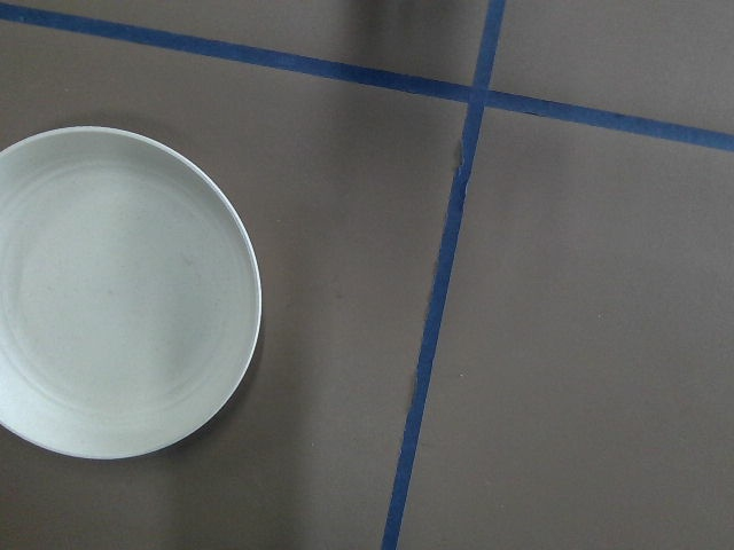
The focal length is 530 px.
From the lens, the spot at pixel (x=221, y=72) is about 33.3 centimeters away.
The spot at pixel (x=228, y=281) lies at a distance from the spot at pixel (x=440, y=70) of about 18.7 centimeters.
Measured from the camera, the spot at pixel (x=228, y=281) is 33.8 centimeters away.
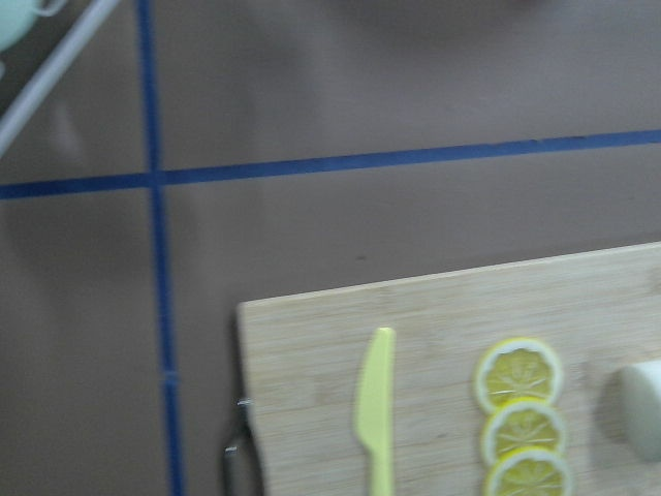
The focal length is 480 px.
From the lens, the spot at pixel (x=409, y=130) is about 33.3 centimeters away.
The spot at pixel (x=102, y=353) lies at a distance from the spot at pixel (x=228, y=478) of about 11.8 centimeters.
Measured from the camera, the spot at pixel (x=102, y=353) is 31.5 centimeters away.
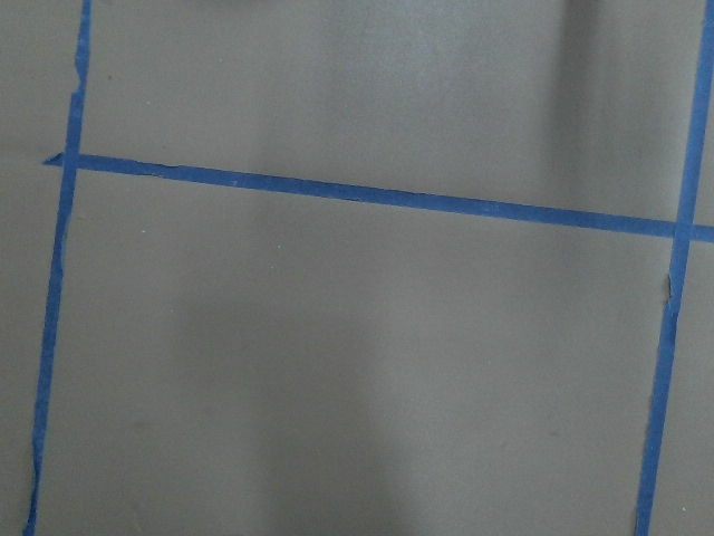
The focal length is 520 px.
From the lens, the spot at pixel (x=634, y=101) is about 32.3 centimeters away.
The spot at pixel (x=81, y=237) lies at a distance from the spot at pixel (x=438, y=329) of about 24.6 centimeters.
Measured from the camera, the spot at pixel (x=17, y=78) is 34.7 centimeters away.
